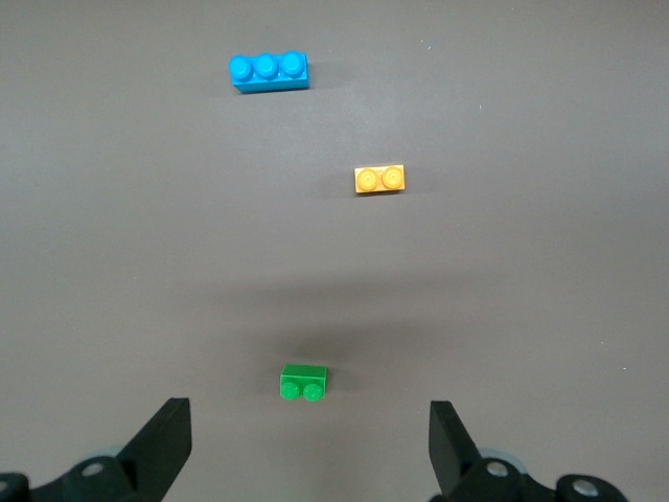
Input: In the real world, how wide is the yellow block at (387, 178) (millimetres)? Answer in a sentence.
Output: The estimated width of the yellow block at (387, 178) is 33 millimetres.
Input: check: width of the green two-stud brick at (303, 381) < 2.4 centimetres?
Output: no
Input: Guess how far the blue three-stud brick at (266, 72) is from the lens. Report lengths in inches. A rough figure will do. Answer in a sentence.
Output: The camera sees the blue three-stud brick at (266, 72) at a depth of 19 inches.
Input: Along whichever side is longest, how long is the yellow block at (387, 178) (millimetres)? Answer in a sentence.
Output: Lengthwise, the yellow block at (387, 178) comes in at around 61 millimetres.
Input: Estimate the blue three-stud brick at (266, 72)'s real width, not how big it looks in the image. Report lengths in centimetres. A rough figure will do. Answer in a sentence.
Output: The blue three-stud brick at (266, 72) has a width of 4 centimetres.
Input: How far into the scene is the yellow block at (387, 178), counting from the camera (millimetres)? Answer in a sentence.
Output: The range from the camera to the yellow block at (387, 178) is 515 millimetres.
